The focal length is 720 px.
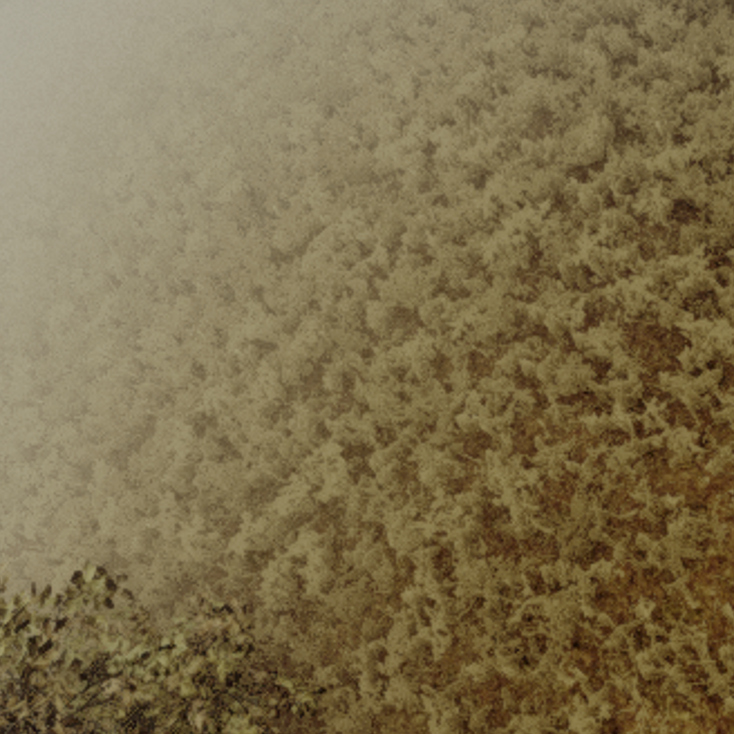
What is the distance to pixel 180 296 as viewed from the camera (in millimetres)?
11794

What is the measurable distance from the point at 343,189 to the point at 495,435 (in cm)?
532

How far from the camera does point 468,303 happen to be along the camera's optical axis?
9.12 metres

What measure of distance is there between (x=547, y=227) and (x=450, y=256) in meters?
1.45

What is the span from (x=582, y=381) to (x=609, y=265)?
143 cm

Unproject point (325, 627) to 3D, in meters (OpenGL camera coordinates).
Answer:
(-0.47, -2.85, -8.51)

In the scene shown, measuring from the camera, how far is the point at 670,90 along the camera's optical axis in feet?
28.4

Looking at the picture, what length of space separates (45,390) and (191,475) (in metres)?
4.54

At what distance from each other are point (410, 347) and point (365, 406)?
100 centimetres

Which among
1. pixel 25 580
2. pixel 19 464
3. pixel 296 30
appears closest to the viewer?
pixel 25 580

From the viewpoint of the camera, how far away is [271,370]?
10.2 meters

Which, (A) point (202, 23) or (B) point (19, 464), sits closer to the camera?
(B) point (19, 464)

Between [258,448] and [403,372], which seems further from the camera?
[258,448]

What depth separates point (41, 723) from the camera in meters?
5.11

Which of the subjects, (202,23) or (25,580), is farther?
(202,23)

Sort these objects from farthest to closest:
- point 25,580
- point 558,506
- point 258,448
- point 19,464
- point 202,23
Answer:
point 202,23, point 19,464, point 25,580, point 258,448, point 558,506

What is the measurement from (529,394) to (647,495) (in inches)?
71.6

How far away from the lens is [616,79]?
891 cm

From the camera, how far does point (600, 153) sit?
355 inches

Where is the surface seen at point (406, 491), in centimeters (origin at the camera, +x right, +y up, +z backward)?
(44, -136, -846)

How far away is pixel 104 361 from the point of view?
40.7 ft

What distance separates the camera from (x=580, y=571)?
274 inches

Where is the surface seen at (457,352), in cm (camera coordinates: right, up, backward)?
(111, 22, -890)
